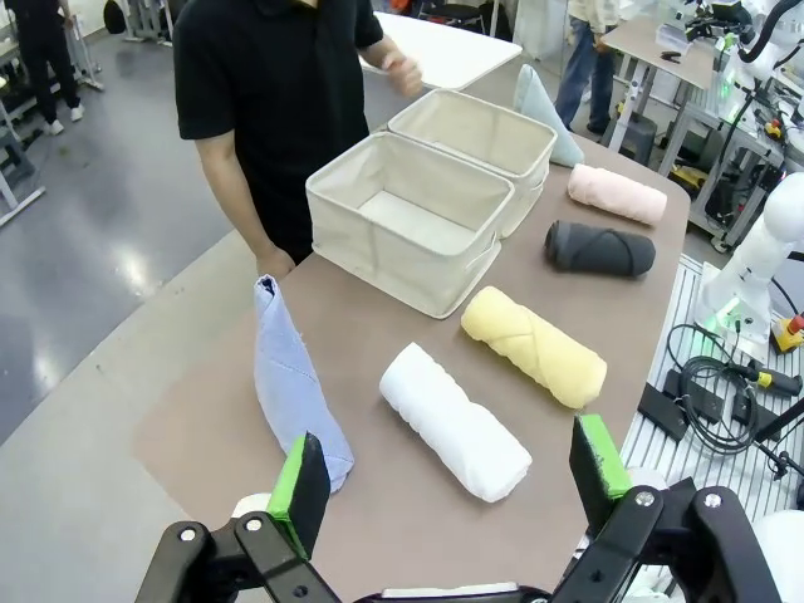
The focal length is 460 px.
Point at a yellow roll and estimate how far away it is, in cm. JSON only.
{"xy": [545, 352], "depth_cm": 60.2}
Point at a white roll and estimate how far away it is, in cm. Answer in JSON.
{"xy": [486, 459], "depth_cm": 50.7}
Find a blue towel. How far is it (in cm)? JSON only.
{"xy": [289, 388], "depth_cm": 50.3}
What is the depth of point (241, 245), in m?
2.012
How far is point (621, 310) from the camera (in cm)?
73.9
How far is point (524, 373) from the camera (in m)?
0.659
